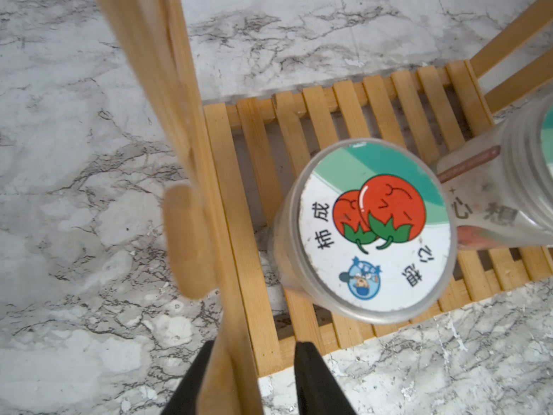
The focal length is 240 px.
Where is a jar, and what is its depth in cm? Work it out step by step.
Location: (362, 247)
Endpoints: (291, 189), (450, 275)
Size in the image = √((450 − 291)² + (275 − 189)²) = 181 px
Physical size ≈ 7.8 cm
Depth = focal length × physical size ÷ size in the image = 240 × 7.8 ÷ 181 = 10.3 cm
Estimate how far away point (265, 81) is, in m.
0.241
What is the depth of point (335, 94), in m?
0.227
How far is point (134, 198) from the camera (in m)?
0.207
